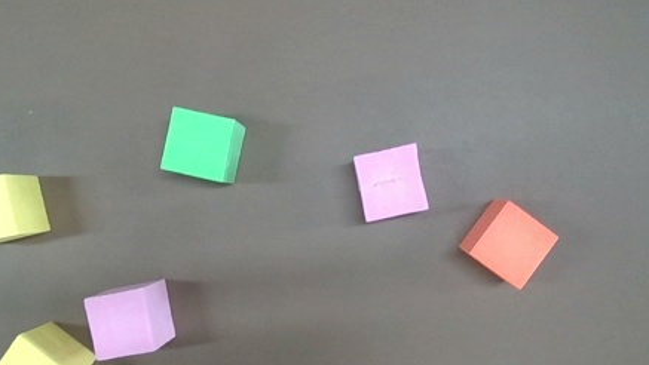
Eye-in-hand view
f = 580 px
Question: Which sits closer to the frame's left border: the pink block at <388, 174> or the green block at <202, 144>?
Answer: the green block

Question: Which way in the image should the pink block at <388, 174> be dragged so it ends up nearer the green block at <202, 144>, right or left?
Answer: left

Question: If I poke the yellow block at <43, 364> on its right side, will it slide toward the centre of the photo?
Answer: no

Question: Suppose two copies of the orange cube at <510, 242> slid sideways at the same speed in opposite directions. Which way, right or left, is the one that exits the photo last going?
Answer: left

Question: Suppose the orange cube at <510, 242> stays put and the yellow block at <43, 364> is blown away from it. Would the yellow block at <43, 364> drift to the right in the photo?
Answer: no

